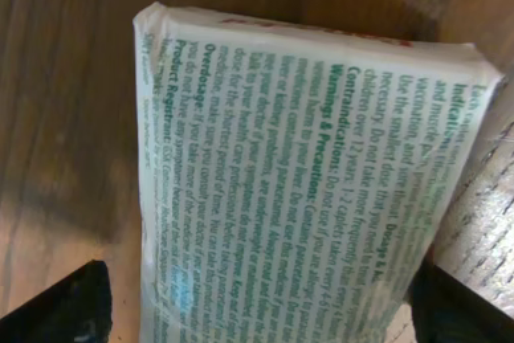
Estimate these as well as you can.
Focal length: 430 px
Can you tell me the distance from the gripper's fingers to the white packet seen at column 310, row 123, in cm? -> Approx. 4.6 cm
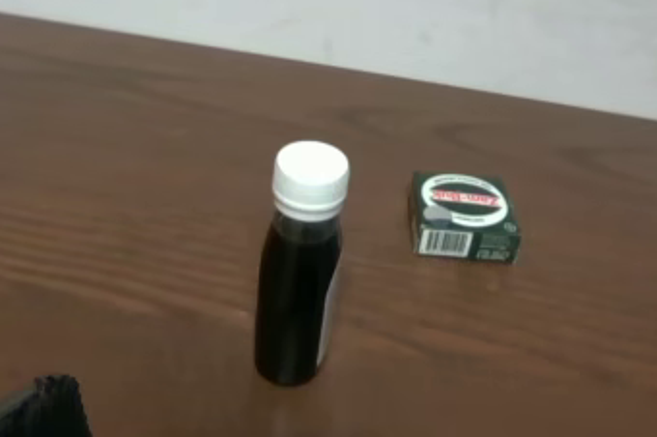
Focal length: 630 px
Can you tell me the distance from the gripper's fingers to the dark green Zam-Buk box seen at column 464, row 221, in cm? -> Approx. 29.3 cm
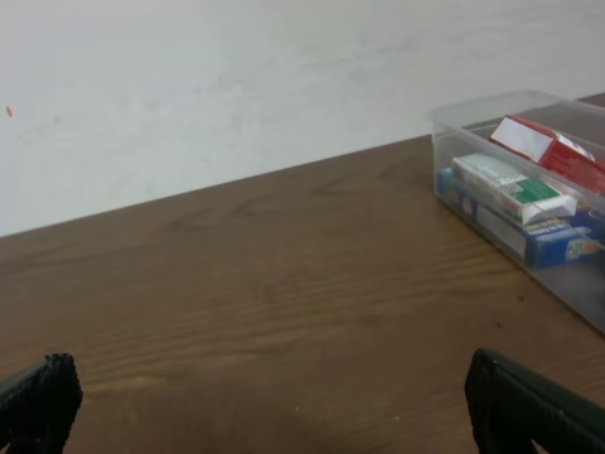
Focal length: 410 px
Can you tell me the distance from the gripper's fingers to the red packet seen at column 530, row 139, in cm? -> Approx. 38.7 cm
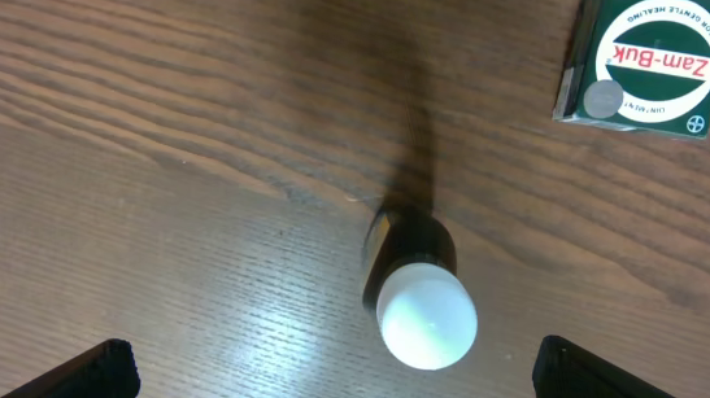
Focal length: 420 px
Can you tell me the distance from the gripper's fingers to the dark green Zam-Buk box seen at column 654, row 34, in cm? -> Approx. 21.2 cm
